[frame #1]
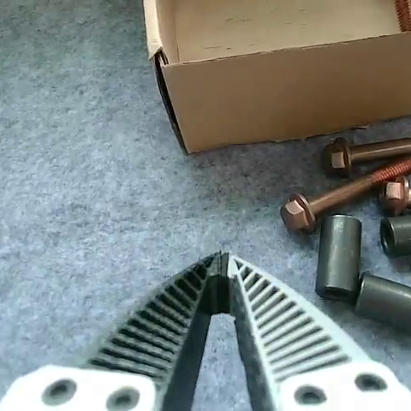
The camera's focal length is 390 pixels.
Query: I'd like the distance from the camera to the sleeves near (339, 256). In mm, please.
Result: 155 mm
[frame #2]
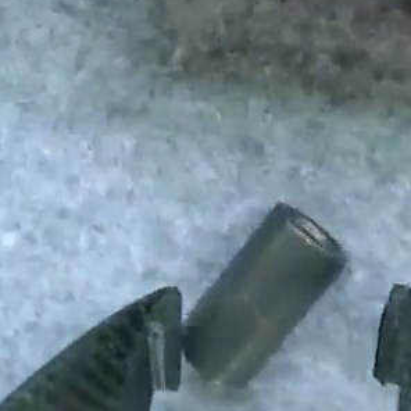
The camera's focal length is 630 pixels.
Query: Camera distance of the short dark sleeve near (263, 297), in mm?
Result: 128 mm
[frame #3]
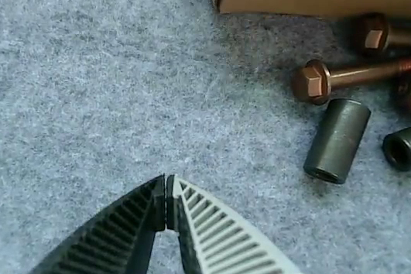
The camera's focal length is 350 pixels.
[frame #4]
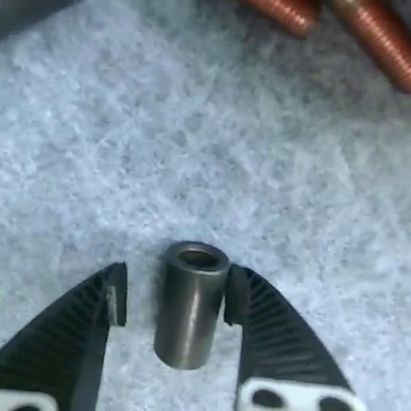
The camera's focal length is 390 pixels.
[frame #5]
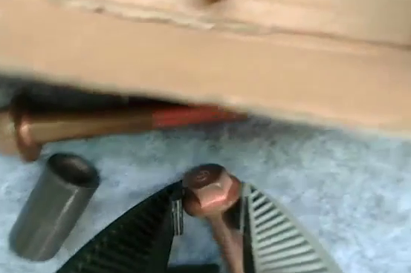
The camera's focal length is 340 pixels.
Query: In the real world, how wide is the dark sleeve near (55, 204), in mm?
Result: 18 mm
